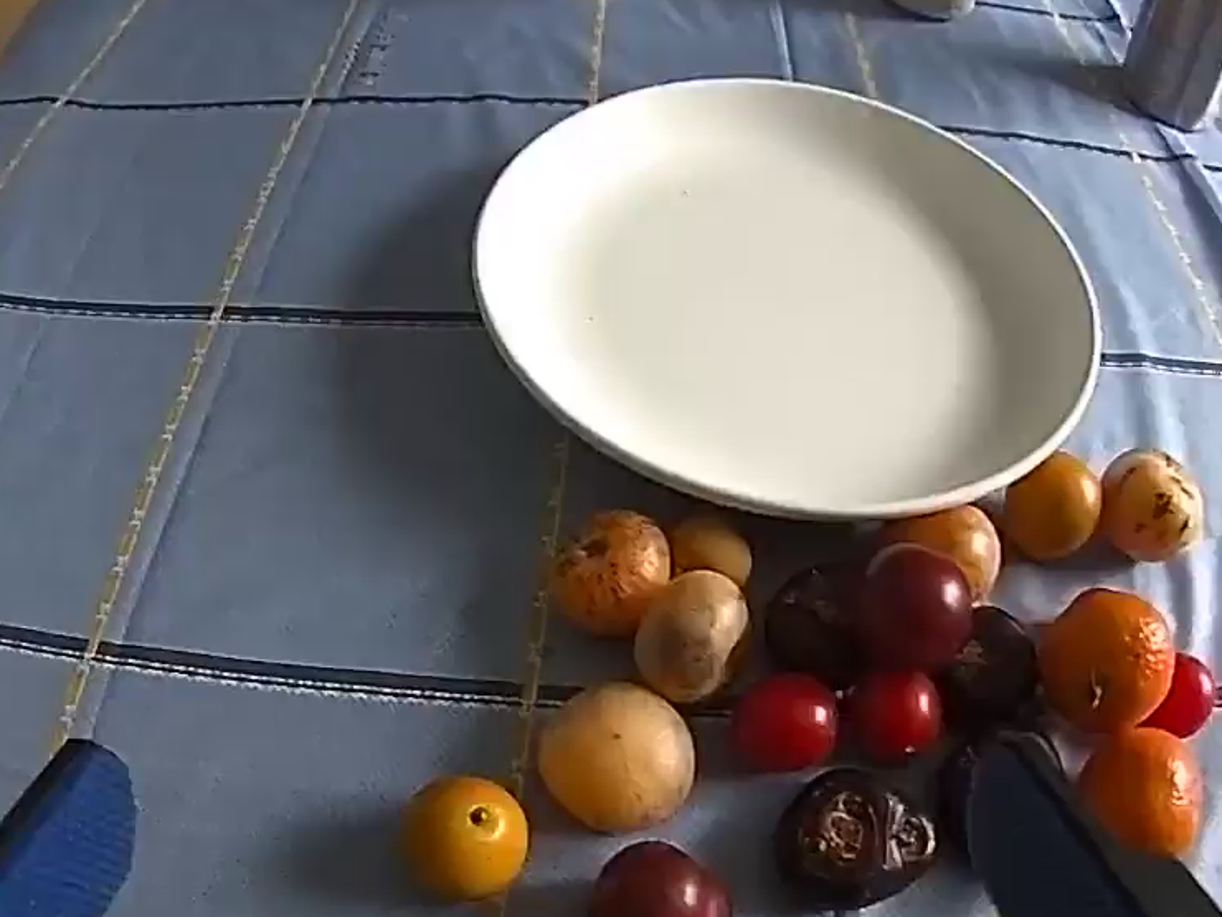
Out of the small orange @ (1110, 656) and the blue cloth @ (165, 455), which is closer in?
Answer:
the small orange
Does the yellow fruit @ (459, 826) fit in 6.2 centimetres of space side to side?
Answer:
yep
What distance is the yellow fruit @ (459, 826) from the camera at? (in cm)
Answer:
26.6 centimetres
